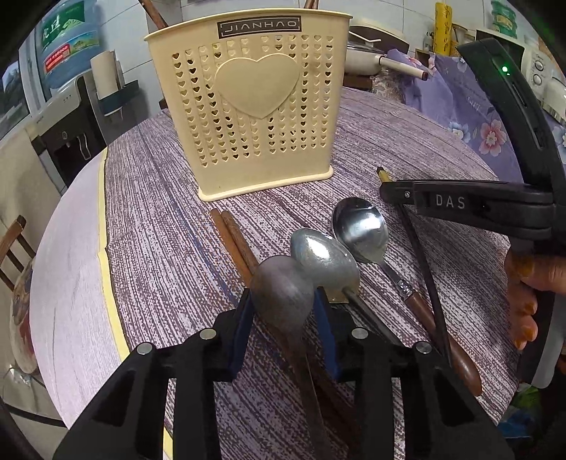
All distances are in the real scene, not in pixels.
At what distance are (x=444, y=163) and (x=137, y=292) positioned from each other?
0.375 meters

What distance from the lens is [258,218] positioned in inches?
6.76

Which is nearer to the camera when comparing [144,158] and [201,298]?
[201,298]

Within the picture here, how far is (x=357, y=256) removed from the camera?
0.139 metres

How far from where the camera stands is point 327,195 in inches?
7.36

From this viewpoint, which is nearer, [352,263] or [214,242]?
[352,263]

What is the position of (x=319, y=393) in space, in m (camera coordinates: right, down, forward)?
(0.019, 0.083, 0.093)

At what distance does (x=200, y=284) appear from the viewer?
0.137 metres

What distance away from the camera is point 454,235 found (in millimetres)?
152

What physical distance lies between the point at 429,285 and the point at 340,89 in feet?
0.515

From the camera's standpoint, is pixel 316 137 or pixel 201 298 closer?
pixel 201 298

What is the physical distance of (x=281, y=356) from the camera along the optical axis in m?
0.108

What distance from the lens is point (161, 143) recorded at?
28.3 centimetres

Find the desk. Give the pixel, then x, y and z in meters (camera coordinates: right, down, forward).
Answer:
[159,248], at (-0.102, 0.009, 0.158)

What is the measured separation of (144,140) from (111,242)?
252mm

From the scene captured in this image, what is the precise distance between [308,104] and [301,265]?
0.387 feet

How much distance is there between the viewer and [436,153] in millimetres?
243

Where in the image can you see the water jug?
(67, 46)

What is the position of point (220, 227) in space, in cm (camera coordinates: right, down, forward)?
(-5.0, -0.8, 16.5)
